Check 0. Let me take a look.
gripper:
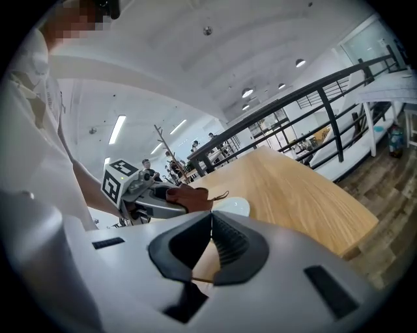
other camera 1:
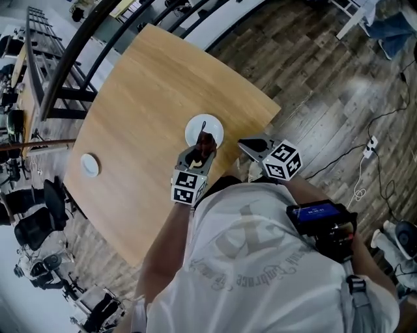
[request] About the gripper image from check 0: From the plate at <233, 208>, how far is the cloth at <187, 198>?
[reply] approx. 160 mm
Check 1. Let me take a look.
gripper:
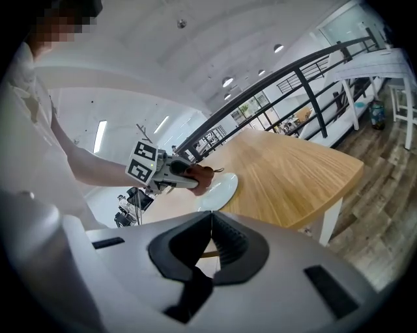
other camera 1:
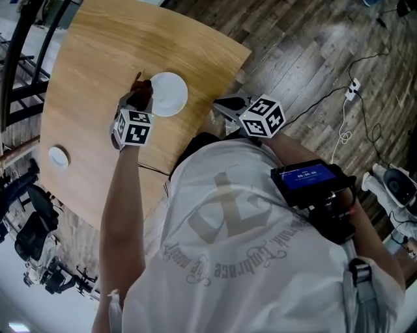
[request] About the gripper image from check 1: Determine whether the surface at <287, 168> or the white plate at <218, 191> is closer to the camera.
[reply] the surface at <287, 168>
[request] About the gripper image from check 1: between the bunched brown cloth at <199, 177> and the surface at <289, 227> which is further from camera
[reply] the bunched brown cloth at <199, 177>
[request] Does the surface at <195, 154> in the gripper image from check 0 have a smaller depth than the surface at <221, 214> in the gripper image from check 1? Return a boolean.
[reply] false
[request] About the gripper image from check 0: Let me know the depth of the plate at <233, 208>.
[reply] approx. 275 mm
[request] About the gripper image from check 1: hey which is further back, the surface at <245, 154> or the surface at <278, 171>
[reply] the surface at <245, 154>
